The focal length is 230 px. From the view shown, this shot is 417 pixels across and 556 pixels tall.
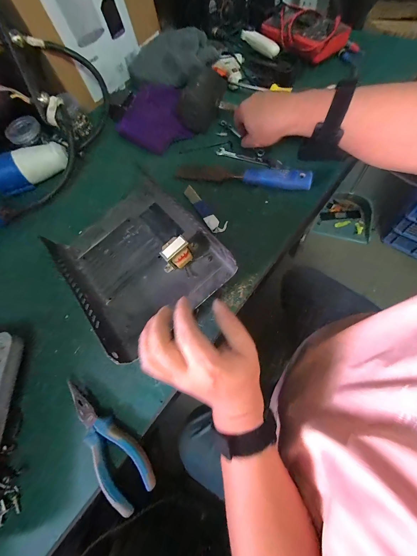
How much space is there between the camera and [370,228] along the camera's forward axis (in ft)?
4.075

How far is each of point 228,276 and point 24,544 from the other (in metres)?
0.368

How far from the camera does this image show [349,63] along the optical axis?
1.654ft

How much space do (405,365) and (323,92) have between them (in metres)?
0.330

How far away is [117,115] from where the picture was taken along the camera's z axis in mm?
492

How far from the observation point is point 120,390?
30.4 cm

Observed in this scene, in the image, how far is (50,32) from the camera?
42.4 centimetres

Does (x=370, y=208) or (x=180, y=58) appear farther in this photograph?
(x=370, y=208)

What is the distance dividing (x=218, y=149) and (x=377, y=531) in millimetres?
504

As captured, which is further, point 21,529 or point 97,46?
point 97,46

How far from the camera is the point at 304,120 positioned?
312mm

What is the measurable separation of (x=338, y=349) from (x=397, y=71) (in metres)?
0.664

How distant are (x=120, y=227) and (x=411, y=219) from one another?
1183mm

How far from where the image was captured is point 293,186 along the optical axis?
36.5cm

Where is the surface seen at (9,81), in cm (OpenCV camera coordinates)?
(-38.2, -37.6, 45.0)

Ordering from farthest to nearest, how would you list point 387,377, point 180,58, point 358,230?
1. point 358,230
2. point 180,58
3. point 387,377

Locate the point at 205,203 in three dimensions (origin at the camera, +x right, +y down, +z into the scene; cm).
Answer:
(-0.5, -12.5, 39.2)

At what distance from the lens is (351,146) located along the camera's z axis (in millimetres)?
306

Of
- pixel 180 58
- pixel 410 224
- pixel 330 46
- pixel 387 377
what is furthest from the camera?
pixel 410 224

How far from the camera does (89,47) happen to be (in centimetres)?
47.0

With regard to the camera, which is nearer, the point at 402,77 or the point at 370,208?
the point at 402,77

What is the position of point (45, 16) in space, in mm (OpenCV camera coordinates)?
(-284, -454, 407)

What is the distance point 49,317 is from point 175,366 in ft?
0.850
